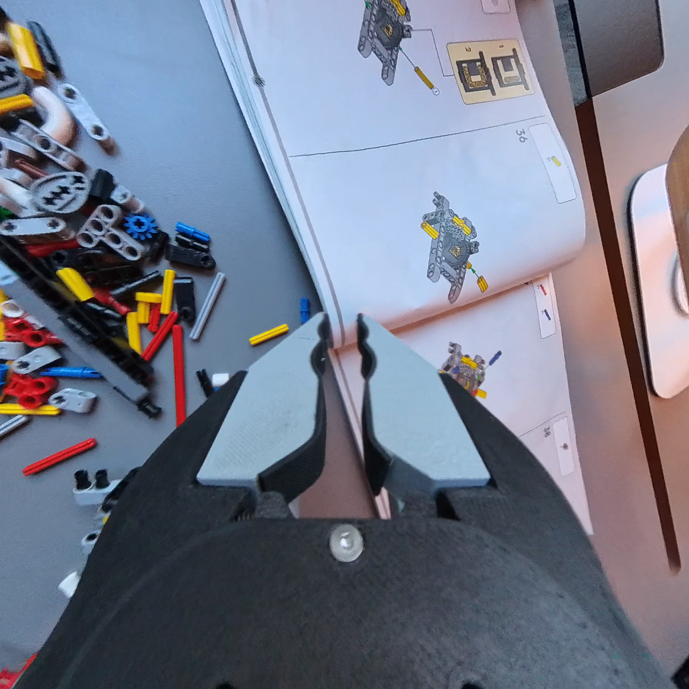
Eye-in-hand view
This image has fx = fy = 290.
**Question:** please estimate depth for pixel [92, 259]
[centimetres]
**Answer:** ~13.1 cm

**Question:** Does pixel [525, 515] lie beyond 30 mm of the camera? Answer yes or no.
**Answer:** yes

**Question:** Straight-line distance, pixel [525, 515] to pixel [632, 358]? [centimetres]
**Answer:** ~33.3 cm

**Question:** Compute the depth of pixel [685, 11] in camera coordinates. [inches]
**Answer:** ~9.7 in

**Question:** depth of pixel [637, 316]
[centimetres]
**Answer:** ~27.7 cm

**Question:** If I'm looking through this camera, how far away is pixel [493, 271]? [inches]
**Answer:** ~7.1 in

